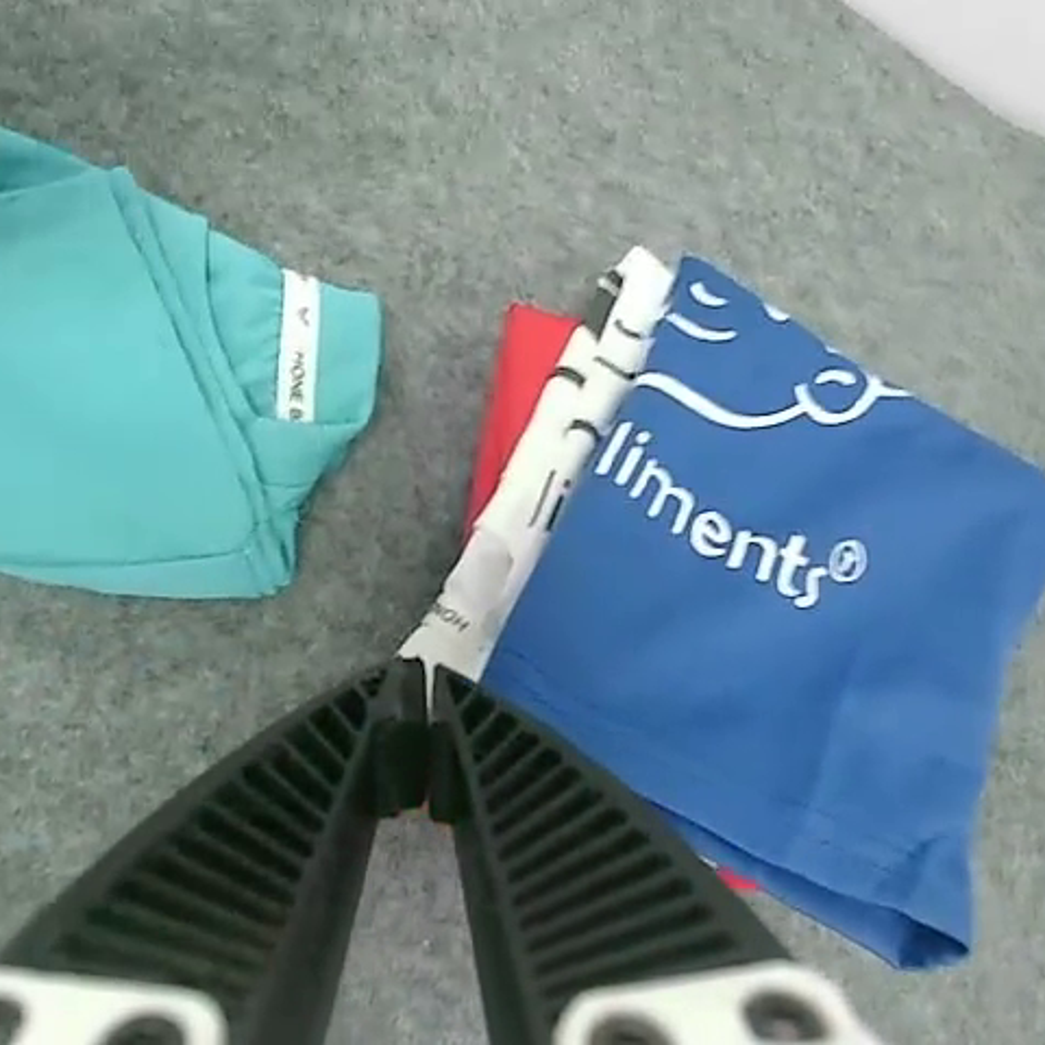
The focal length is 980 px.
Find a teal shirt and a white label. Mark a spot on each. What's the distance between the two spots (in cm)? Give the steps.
Teal shirt: at (44, 379), depth ≈ 23.7 cm
White label: at (294, 382), depth ≈ 26.8 cm
Gap in the image plane ≈ 5.4 cm
Depth gap = 26.8 − 23.7 = 3.1 cm
Straight-line distance = √(gap in the image plane² + depth gap²) = √(5.4² + 3.1²) = 6.2 cm
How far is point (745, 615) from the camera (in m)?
0.28
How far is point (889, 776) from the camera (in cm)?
26.7
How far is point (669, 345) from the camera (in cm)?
29.4
